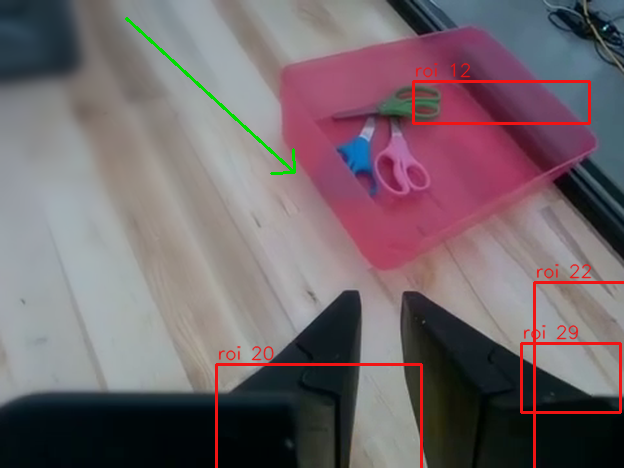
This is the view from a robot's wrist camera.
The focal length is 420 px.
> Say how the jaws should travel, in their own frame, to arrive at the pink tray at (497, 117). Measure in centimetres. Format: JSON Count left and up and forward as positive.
{"left_cm": -16.5, "up_cm": 1.4, "forward_cm": 39.9}
